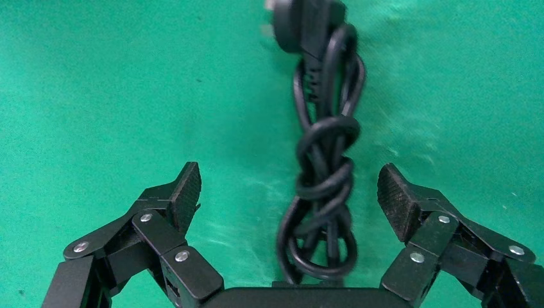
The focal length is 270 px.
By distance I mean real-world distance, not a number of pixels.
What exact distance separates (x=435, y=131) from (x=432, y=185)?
30mm

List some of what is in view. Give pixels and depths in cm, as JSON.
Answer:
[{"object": "coil", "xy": [324, 180], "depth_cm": 12.7}]

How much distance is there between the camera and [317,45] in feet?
0.410

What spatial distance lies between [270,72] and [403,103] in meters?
0.077

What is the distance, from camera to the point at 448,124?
5.89 inches

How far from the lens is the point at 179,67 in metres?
0.171

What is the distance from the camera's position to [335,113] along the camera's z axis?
0.443 feet

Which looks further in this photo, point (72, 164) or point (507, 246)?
point (72, 164)

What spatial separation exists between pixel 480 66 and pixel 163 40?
0.178 meters

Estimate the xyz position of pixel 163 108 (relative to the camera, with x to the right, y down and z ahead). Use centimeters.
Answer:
(-6.6, -2.9, 17.6)

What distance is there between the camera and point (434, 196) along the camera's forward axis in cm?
12.1

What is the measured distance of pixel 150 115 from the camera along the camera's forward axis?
17.8 centimetres

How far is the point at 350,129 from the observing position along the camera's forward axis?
127 millimetres

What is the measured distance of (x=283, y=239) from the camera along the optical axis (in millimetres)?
140

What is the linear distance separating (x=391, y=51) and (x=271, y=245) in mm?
131

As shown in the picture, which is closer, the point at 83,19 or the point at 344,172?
the point at 344,172

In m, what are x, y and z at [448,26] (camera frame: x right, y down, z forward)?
(0.093, -0.066, 0.144)

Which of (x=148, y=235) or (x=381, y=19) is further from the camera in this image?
(x=381, y=19)
